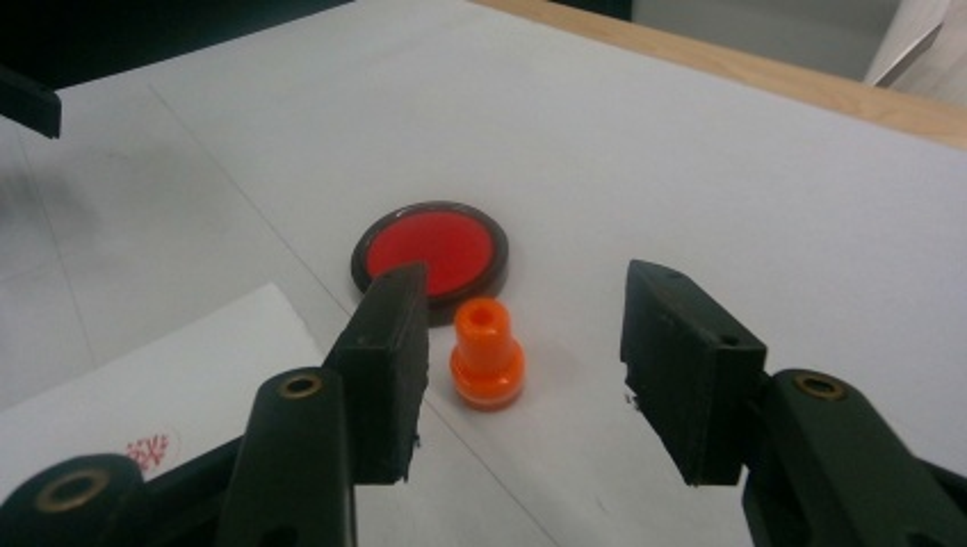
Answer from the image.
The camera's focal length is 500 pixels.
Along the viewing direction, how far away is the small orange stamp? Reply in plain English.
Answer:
Judging by eye, the small orange stamp is 16 cm from the camera.
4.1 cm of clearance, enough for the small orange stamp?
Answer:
yep
